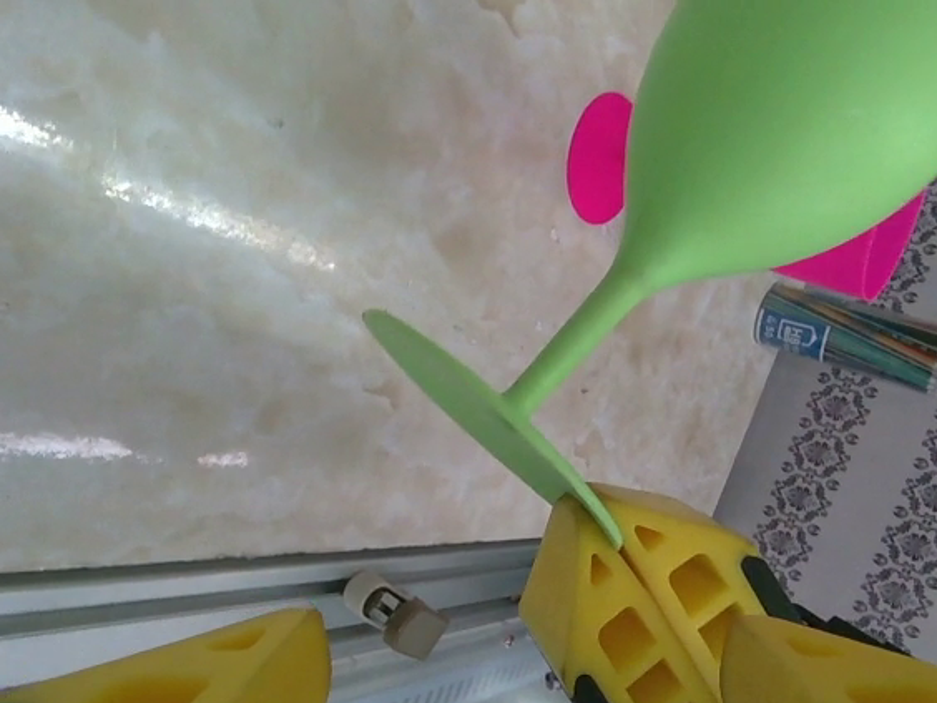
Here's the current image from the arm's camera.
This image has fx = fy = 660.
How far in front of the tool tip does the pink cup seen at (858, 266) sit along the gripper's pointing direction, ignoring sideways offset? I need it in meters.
Around 0.214m
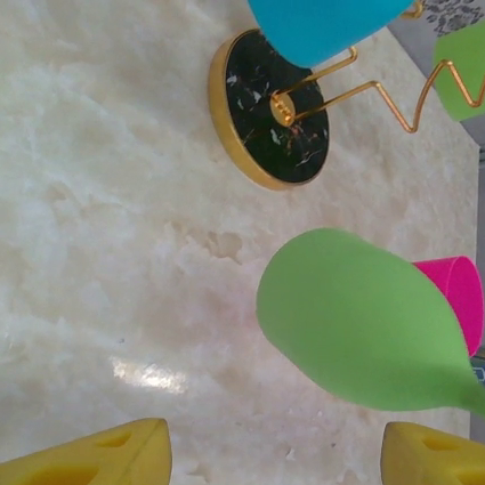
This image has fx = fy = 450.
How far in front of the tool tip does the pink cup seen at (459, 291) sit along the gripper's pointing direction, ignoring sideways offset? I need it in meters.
Around 0.280m
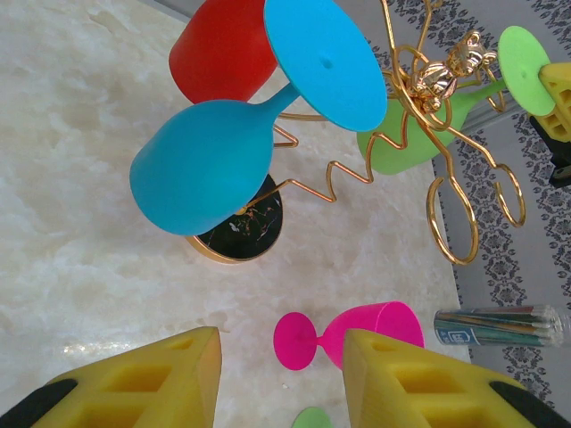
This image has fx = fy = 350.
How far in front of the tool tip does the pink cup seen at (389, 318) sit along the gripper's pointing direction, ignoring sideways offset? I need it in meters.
Around 0.225m
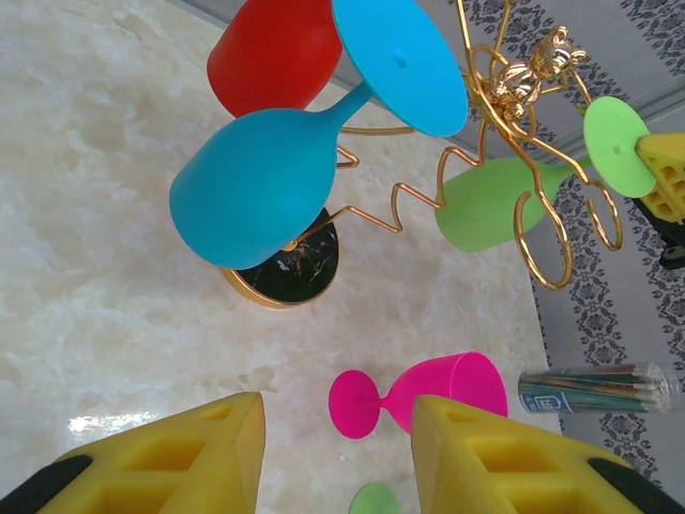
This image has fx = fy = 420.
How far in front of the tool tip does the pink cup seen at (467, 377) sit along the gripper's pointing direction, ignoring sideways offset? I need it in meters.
Around 0.233m
